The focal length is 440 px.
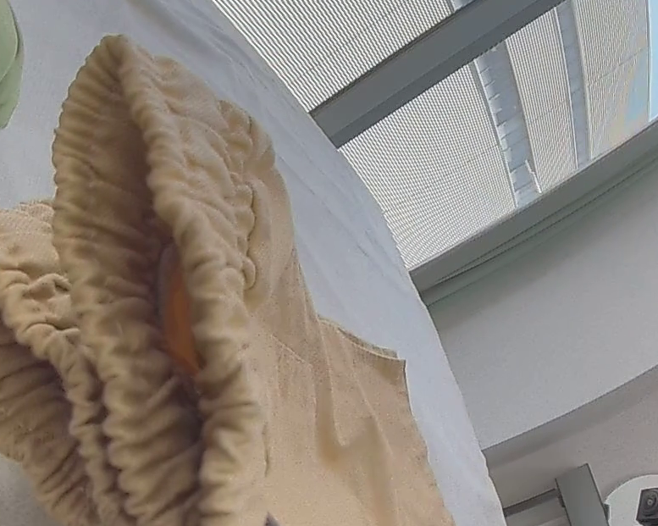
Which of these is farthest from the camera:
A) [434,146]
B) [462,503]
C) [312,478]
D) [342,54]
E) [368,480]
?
[434,146]

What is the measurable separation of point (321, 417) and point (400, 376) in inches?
8.90

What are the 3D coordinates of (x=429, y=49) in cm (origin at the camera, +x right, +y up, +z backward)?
(36.4, 69.2, -141.9)

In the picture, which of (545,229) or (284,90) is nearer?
(284,90)

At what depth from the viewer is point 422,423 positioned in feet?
1.773

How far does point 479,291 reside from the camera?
216.8 centimetres

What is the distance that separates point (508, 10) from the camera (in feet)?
4.381

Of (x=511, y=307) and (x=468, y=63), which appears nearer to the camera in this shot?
(x=468, y=63)

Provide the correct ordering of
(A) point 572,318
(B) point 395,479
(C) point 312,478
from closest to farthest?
(C) point 312,478 → (B) point 395,479 → (A) point 572,318

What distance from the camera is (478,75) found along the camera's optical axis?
1504mm

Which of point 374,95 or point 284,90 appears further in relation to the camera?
point 374,95

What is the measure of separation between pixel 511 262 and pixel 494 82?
892mm

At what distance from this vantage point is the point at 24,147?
14.7 cm

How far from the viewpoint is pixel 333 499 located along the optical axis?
225 millimetres

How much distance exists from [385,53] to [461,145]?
0.489 meters

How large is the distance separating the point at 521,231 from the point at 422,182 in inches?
23.65

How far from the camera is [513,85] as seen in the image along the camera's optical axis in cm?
158.6

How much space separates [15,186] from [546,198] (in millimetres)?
2221

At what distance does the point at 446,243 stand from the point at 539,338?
1.985ft

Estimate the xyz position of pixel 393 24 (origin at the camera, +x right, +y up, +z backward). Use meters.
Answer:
(0.244, 0.757, -1.358)

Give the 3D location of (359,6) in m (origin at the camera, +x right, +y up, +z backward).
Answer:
(0.132, 0.770, -1.259)

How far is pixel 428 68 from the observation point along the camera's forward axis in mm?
1407

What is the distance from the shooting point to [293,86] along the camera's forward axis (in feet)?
4.560
